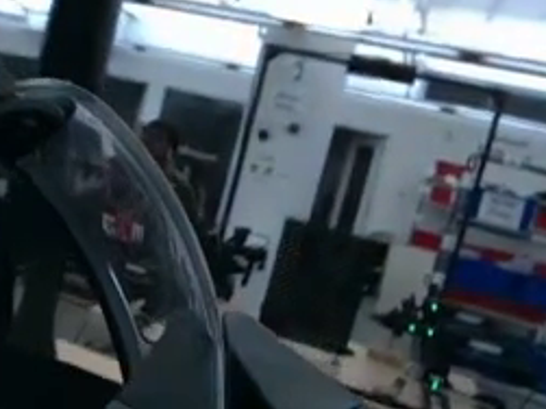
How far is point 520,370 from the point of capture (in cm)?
290.0

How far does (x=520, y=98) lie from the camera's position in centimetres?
501.7

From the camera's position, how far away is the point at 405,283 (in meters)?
2.987

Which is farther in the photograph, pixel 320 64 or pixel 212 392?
pixel 320 64

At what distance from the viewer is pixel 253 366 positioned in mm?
85

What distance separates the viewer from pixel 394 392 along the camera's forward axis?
8.421ft

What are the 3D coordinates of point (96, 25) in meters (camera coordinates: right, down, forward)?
(-0.353, -0.358, 1.364)

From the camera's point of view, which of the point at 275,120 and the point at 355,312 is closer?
the point at 355,312

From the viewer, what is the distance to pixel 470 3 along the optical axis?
487.4 cm

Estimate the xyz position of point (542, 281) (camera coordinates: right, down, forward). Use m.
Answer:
(1.665, 0.493, 4.821)

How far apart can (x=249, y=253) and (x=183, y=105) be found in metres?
1.525

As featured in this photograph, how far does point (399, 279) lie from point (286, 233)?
1.791 ft

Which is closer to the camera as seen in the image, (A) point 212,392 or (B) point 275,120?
(A) point 212,392

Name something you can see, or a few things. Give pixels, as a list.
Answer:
- clear lens (170, 253)

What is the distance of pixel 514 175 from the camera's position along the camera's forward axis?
484.3 centimetres

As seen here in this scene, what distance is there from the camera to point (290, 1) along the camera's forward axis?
4.785 meters

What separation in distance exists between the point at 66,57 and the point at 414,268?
78.47 inches

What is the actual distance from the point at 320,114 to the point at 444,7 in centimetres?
115.8
